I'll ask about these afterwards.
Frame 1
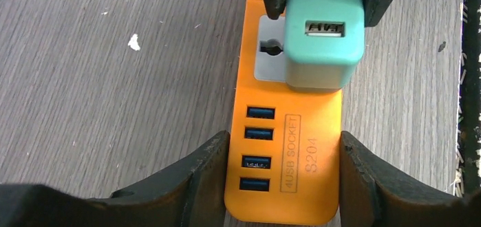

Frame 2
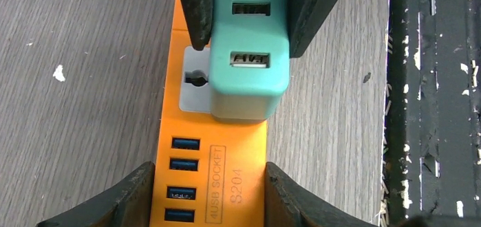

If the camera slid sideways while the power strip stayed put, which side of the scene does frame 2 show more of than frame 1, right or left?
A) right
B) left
A
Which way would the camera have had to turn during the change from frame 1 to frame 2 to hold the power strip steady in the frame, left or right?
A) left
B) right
A
